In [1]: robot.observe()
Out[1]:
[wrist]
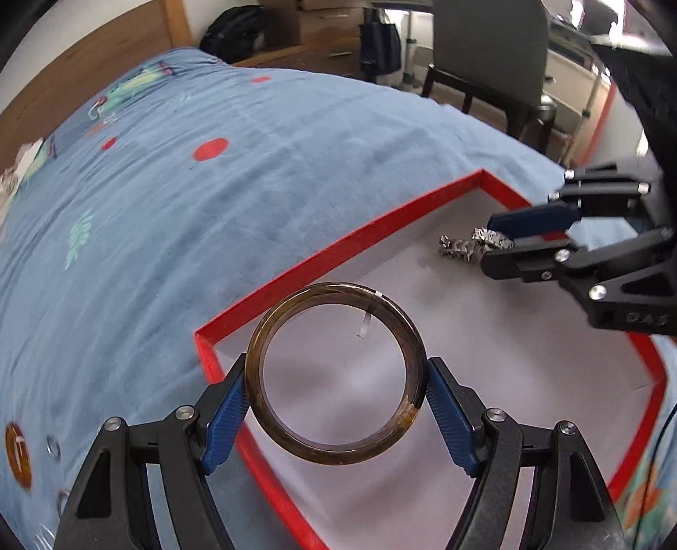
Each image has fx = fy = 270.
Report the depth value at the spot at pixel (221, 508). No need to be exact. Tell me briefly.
Maybe 88mm.
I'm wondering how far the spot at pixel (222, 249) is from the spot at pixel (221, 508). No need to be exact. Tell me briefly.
~163mm
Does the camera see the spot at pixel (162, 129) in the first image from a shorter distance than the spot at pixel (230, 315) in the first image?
no
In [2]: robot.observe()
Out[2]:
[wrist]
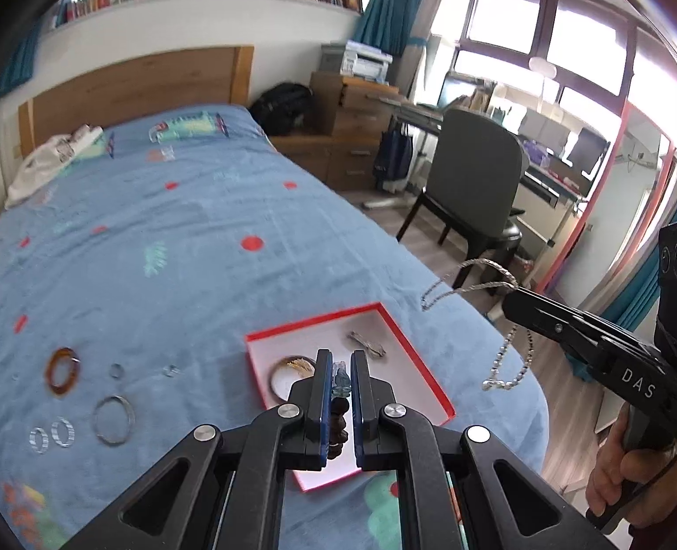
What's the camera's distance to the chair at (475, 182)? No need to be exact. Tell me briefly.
905mm.
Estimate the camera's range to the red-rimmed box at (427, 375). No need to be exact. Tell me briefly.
Close to 326mm.
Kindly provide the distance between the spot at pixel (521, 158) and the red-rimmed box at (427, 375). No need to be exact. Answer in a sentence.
The distance is about 821mm.
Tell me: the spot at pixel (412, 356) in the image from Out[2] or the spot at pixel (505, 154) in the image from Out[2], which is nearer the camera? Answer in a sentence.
The spot at pixel (412, 356) in the image from Out[2] is closer.
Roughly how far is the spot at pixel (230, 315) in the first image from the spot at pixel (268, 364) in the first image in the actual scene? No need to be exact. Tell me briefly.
Estimated: 33mm.
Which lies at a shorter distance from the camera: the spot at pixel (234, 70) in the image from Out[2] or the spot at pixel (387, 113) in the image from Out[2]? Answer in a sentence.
The spot at pixel (234, 70) in the image from Out[2] is closer to the camera.
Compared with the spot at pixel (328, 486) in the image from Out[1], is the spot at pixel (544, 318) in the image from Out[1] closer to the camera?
no
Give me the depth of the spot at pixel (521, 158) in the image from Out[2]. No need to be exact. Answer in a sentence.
The spot at pixel (521, 158) in the image from Out[2] sits about 703mm away.
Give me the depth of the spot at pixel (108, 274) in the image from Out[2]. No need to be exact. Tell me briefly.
Roughly 376mm from the viewpoint.
